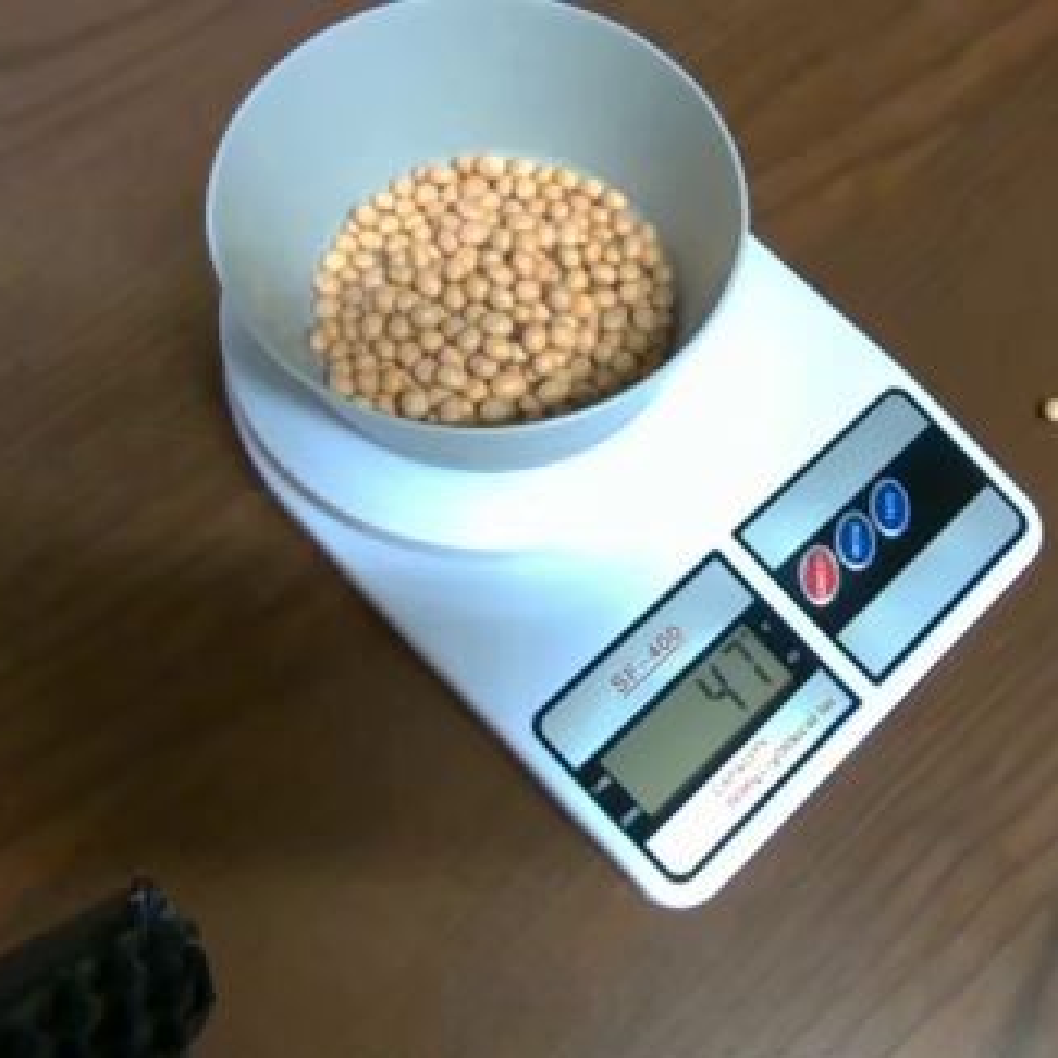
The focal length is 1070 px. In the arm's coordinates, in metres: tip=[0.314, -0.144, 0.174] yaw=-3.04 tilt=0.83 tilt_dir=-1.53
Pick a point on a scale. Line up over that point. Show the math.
Scale: at (582, 560)
Where the gripper would land: (603, 985)
Error right in the image ≈ -0.009 m
Error up in the image ≈ 0.103 m
Image right, in the arm's axes = (cos(yaw), sin(yaw)) = (cos(-3.04), sin(-3.04)) = (-0.995, -0.101)
Image up, in the arm's axes = (-sin(yaw), cos(yaw)) = (0.101, -0.995)
Move = error right × image right + error up × image up = -0.009 × (-0.995, -0.101) + 0.103 × (0.101, -0.995) = (0.019, -0.102) m
New position = tip + move = (0.314, -0.144) + (0.019, -0.102) = (0.333, -0.246) m
Length of the move = √(0.019² + (-0.102)²) = 0.104 m
Lined up before moving (within 0.02 m)? 0.104 ≥ 0.02, so no
